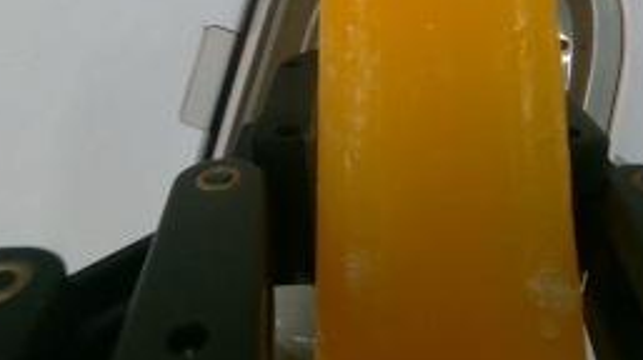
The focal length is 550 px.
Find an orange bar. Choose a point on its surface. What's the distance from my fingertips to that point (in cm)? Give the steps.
Where the fingertips would meet: pixel (394, 86), depth: about 10.8 cm
Orange bar: pixel (454, 328), depth: about 6.9 cm
Forward = object depth - fingertip depth = 6.9 - 10.8 = -3.9 cm
Right of the fingertips: about 0.6 cm
Down from the fingertips: about 3.3 cm
Total distance = sqrt(forward^2 + right^2 + down^2) = sqrt((-3.9)^2 + 0.6^2 + 3.3^2) = 5.1 cm
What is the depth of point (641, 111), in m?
0.171
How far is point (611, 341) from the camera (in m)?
0.073
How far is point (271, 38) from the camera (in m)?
0.116
